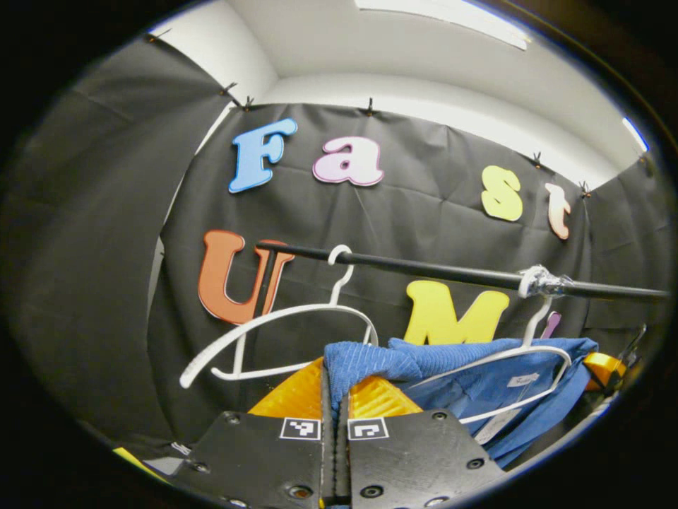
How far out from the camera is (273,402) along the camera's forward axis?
7.8cm

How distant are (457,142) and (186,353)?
1.220 m

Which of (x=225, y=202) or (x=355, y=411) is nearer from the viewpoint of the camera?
(x=355, y=411)

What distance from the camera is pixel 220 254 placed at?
575mm

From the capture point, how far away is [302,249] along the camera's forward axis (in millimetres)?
329

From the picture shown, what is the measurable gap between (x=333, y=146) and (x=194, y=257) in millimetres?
573

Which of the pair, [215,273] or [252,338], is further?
[215,273]

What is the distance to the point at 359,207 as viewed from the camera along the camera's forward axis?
23.73 inches

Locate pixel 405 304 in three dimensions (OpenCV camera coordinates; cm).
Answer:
(16.9, 14.2, 53.9)

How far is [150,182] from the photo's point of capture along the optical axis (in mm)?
451

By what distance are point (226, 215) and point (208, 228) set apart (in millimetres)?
70

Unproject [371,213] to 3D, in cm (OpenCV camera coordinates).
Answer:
(8.9, -12.8, 59.9)

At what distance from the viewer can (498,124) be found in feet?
2.362

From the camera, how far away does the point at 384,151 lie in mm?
634

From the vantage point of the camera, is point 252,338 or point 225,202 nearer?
point 252,338

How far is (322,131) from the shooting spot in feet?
2.142

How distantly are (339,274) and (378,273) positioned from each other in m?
0.101

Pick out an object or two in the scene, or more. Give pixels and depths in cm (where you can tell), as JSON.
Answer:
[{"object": "bare hanger", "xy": [280, 333]}, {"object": "black rail", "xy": [450, 272], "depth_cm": 19.5}, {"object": "blue corduroy garment", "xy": [484, 375]}]
